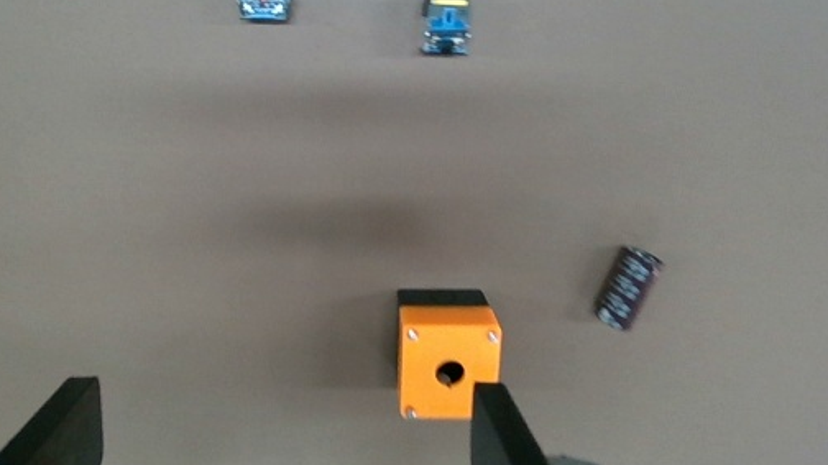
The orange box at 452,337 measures 7.4 cm across.
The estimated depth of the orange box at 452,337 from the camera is 46.7 cm.
